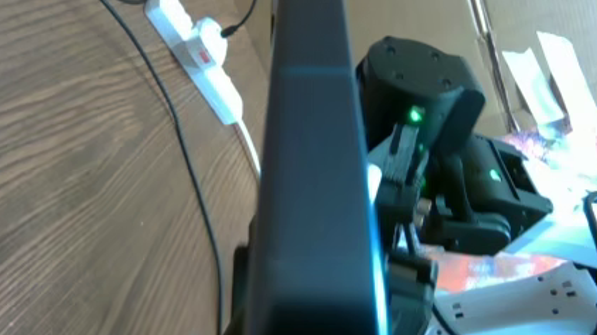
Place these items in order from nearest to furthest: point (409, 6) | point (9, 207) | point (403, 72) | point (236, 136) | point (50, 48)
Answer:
point (403, 72) → point (9, 207) → point (50, 48) → point (236, 136) → point (409, 6)

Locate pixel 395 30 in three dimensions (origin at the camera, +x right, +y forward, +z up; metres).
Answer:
(0.186, 0.886, 0.265)

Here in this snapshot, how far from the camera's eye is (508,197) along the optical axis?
0.300 meters

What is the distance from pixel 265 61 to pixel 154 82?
0.457 metres

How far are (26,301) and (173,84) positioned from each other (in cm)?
32.8

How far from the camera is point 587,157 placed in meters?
0.947

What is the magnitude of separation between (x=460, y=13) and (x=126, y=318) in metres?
0.782

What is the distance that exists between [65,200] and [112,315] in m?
0.095

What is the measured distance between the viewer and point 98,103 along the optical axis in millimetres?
404

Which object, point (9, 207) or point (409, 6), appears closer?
point (9, 207)

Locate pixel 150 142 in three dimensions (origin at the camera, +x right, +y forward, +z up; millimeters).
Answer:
(-153, 469, 26)

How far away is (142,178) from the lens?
43.4 cm

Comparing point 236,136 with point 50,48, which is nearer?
point 50,48

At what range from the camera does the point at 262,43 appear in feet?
3.029

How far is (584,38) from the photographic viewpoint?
859 mm

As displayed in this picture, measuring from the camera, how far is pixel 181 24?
1.847 ft

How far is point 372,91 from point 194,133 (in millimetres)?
355

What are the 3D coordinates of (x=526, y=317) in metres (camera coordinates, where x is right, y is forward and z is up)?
(0.218, 0.451, -0.143)

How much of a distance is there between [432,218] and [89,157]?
0.893 ft

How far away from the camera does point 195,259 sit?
0.483 meters

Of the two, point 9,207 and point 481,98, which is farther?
point 9,207

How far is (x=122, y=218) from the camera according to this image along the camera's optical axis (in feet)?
1.282

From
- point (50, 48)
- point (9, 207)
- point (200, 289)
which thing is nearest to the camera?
point (9, 207)
